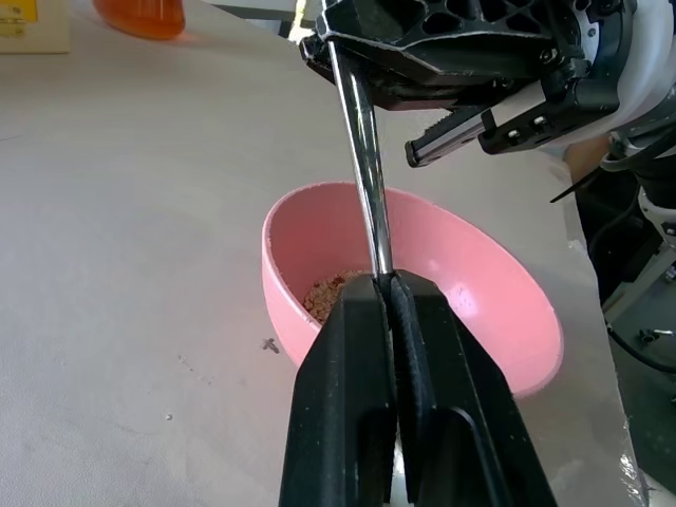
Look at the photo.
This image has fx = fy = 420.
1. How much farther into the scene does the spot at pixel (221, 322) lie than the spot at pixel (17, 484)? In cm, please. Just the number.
7.3
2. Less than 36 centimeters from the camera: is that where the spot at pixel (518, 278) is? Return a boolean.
True
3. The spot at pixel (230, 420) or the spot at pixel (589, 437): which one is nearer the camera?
spot at pixel (230, 420)
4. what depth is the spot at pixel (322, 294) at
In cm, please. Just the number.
22.0
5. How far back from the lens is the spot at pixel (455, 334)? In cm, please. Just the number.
7.0
